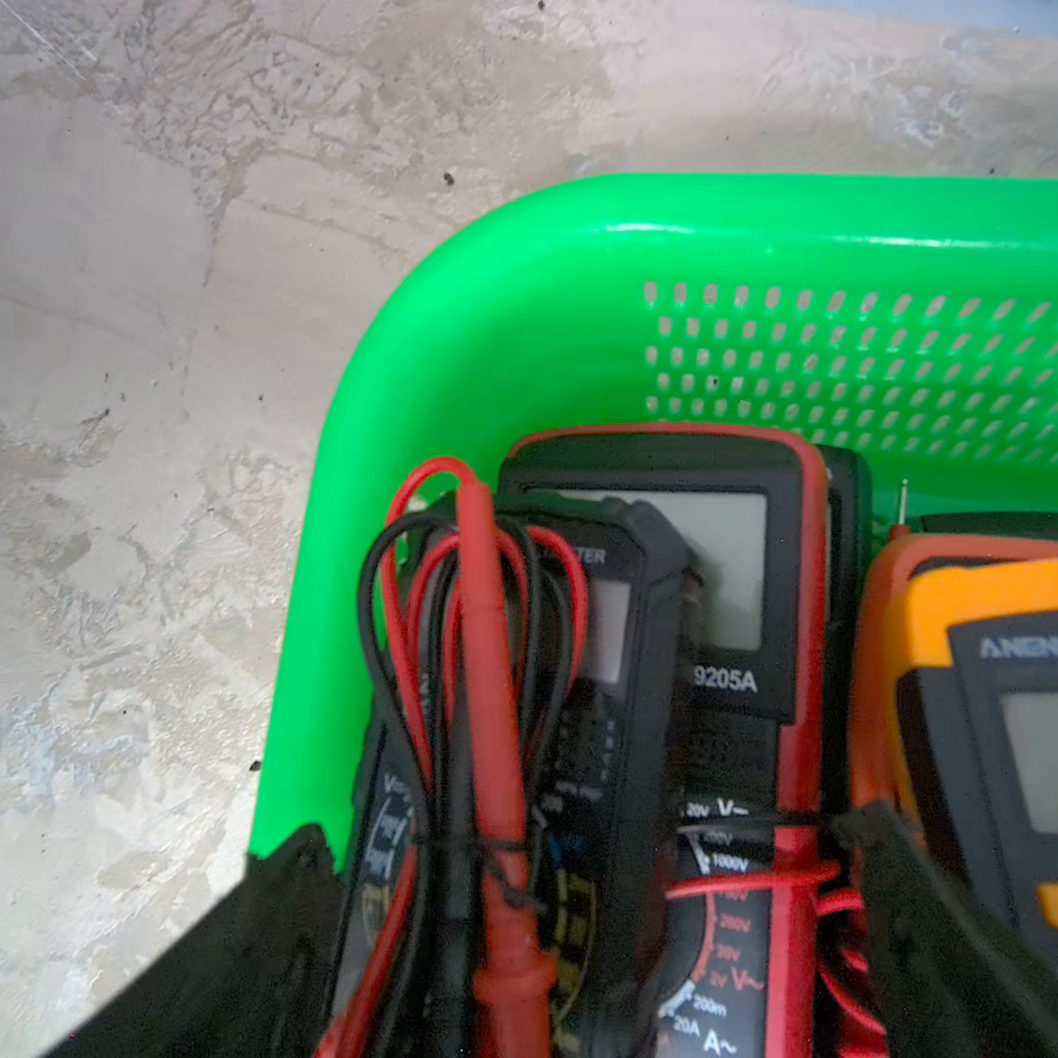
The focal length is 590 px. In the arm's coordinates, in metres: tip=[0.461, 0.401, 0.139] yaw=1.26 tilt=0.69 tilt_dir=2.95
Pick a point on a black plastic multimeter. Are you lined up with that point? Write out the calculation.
Black plastic multimeter: pixel (608, 843)
Going straight down, the gripper lands at: (602, 848)
Offset right in the image ≈ 0.001 m
Offset up in the image ≈ 0.001 m
Image right, in the arm's axes = (cos(yaw), sin(yaw)) = (cos(1.26), sin(1.26)) = (0.306, 0.952)
Image up, in the arm's axes = (-sin(yaw), cos(yaw)) = (-0.952, 0.306)
Move = offset right × image right + offset up × image up = 0.001 × (0.306, 0.952) + 0.001 × (-0.952, 0.306) = (-0.001, 0.001) m
Target = tip + move = (0.461, 0.401) + (-0.001, 0.001) = (0.460, 0.402) m
Distance to move = √((-0.001)² + 0.001²) = 0.001 m
Lined up (within 0.02 m)? 0.001 < 0.02, so yes
